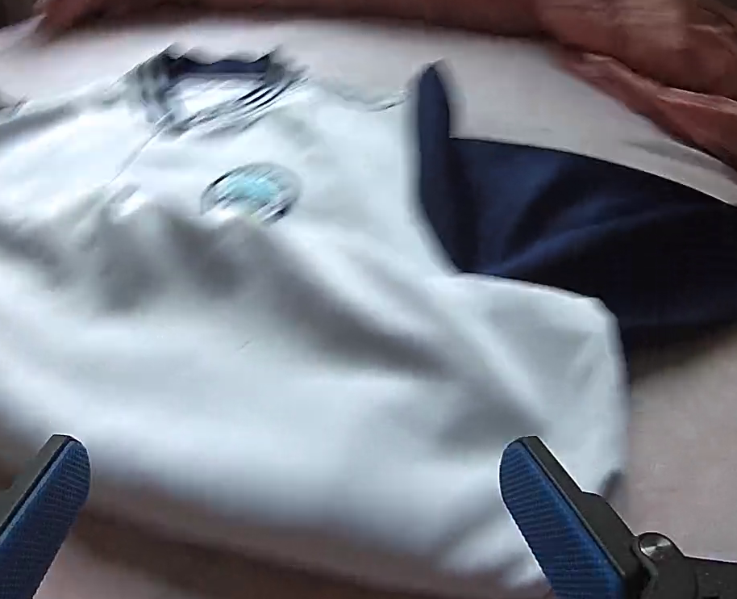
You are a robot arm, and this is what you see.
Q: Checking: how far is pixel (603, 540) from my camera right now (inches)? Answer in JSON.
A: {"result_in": 3}
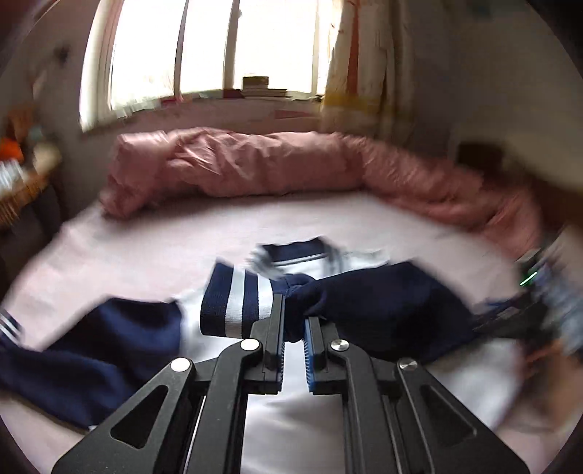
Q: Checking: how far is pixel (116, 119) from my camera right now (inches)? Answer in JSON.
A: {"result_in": 27}
